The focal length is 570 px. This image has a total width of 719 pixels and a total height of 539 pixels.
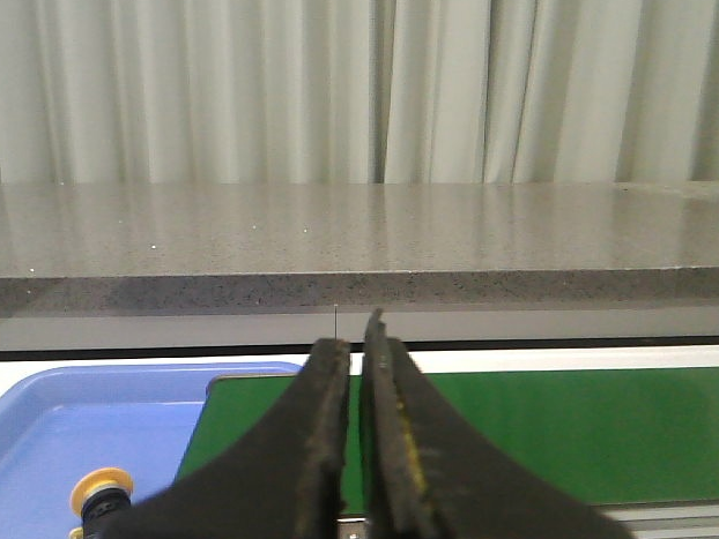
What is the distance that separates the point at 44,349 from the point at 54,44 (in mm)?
758

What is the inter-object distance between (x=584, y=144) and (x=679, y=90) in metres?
0.220

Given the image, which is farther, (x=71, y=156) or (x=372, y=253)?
(x=71, y=156)

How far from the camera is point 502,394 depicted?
1.372 feet

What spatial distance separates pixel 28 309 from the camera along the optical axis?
60.6cm

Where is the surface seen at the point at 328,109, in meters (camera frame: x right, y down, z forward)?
(-0.065, -0.342, 1.191)

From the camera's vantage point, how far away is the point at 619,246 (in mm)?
711

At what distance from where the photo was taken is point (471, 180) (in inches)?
47.82

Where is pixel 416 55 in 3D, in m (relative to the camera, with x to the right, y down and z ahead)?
(0.117, -0.439, 1.148)

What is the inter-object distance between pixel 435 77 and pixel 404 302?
69.2cm

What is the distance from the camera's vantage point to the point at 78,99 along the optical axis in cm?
113.2

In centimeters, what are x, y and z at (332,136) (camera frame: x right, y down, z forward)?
(-5.8, -28.6, 120.8)

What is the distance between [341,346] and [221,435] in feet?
0.950

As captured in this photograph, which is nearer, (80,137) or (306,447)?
(306,447)

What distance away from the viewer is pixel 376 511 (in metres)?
0.089

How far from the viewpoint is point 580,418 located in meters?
0.388

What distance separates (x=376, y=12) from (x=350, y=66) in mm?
114

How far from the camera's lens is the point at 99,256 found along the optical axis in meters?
0.661

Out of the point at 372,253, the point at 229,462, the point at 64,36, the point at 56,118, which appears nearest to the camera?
the point at 229,462

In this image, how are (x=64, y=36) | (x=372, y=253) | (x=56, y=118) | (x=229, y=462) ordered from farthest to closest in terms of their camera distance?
(x=56, y=118) > (x=64, y=36) > (x=372, y=253) > (x=229, y=462)

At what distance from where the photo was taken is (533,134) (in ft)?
3.948

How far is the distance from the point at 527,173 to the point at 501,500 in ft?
4.062
